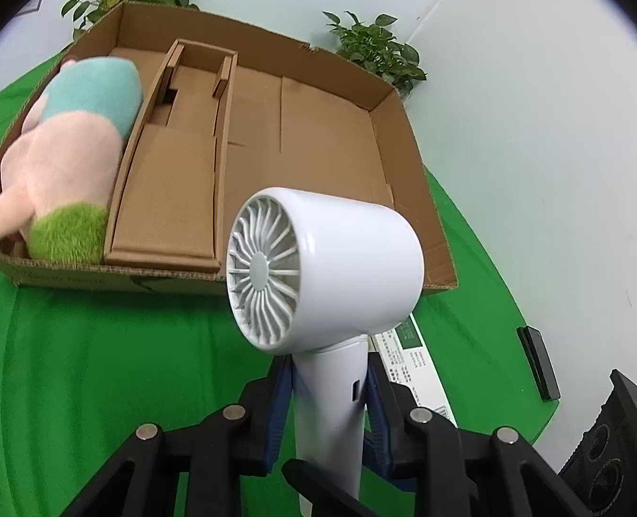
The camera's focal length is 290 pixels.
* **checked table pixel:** Checked table not visible
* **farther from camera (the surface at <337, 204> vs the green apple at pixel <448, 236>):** Not in view
* **the folded cardboard insert at pixel <174, 181> distance to camera:** 19.6 centimetres
* **big cardboard box position in the image:** <387, 109>
